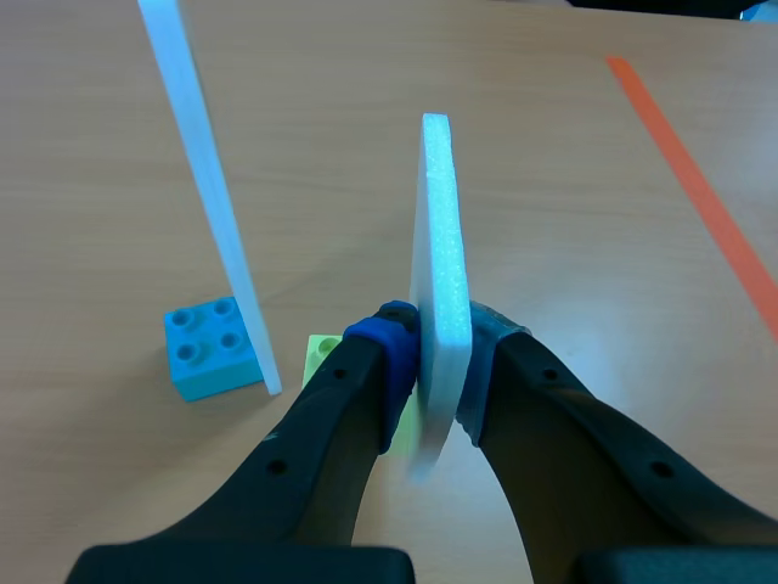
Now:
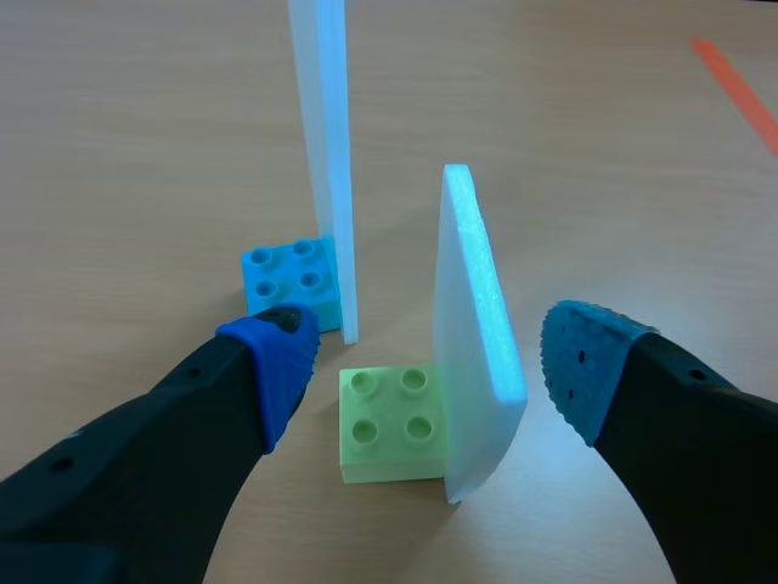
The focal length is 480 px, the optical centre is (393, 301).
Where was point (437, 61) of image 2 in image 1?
[362, 87]
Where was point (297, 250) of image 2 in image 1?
[217, 308]
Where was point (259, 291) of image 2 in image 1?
[180, 355]
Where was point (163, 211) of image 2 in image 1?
[86, 263]
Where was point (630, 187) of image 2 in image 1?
[544, 216]
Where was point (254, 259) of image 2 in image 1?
[175, 321]
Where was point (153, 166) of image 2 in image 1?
[74, 214]
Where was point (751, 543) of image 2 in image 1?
on the gripper
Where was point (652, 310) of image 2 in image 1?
[558, 341]
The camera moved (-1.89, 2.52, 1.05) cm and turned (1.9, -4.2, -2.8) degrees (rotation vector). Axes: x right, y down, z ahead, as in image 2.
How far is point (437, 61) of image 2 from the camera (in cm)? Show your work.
Match in image 1: (362, 87)
Lens distortion: small
Without the rotation = (362, 87) rotated by (-1.9, 4.2, 2.8) degrees = (407, 106)
Shift in y = 106 - 61 = 45 px
Pixels from centre = 106 - 301 = -195 px
Depth = (focal length × move down - pixels from centre × move ahead) / shift = (480 × 2.52 - (-195) × 1.05) / 45 = (1209.6 - (-204.75)) / 45 = 1414.35 / 45 = 31.4 cm
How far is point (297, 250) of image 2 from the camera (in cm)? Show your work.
Match in image 1: (217, 308)
Lens distortion: small
Without the rotation = (217, 308) rotated by (-1.9, 4.2, 2.8) degrees = (255, 316)
Shift in y = 316 - 250 = 66 px
Pixels from centre = 316 - 301 = 15 px
Depth = (focal length × move down - pixels from centre × move ahead) / shift = (480 × 2.52 - 15 × 1.05) / 66 = (1209.6 - 15.75) / 66 = 1193.85 / 66 = 18.1 cm
